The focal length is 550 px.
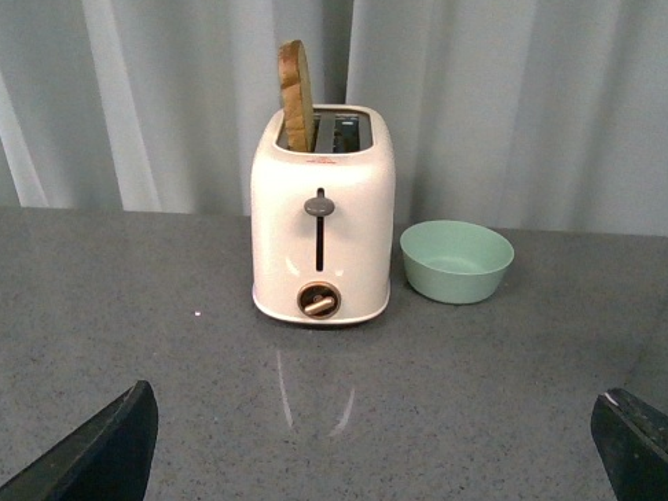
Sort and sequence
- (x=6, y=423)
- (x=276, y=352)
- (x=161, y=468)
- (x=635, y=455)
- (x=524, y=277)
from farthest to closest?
(x=524, y=277) > (x=276, y=352) > (x=6, y=423) > (x=161, y=468) > (x=635, y=455)

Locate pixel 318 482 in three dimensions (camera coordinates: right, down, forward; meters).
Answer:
(-0.011, 0.161, 0.370)

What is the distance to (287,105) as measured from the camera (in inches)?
19.78

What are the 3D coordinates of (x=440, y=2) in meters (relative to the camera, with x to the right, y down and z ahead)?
(0.117, -0.274, 0.626)

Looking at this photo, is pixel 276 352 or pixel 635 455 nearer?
pixel 635 455

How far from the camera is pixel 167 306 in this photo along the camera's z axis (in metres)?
0.560

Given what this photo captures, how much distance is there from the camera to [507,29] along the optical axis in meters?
0.622

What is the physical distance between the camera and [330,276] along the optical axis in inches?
19.11

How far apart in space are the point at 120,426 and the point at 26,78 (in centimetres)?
72.6

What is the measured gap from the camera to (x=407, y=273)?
1.947ft

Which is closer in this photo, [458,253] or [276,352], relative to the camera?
[276,352]

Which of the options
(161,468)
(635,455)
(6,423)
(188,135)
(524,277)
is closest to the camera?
(635,455)

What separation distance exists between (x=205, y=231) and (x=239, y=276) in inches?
5.32

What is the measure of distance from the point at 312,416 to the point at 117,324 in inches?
9.06

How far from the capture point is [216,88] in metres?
0.696

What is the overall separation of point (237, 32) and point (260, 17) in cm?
3.9

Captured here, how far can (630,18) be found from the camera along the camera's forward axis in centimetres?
62.6

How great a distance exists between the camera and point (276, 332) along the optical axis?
52.5 centimetres

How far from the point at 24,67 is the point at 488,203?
1.984ft

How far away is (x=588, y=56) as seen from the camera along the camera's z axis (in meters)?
0.648

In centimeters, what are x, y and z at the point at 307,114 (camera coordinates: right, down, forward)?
(-2.6, -12.9, 53.1)

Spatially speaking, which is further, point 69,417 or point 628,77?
point 628,77

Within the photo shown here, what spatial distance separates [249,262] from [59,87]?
0.336 meters
